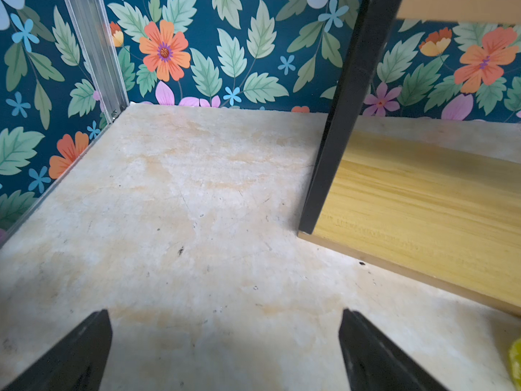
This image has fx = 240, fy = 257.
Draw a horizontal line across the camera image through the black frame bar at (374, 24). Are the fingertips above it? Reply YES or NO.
NO.

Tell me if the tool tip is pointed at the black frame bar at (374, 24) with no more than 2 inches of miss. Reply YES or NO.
NO.

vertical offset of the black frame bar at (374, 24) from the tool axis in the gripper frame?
3.9 inches up.

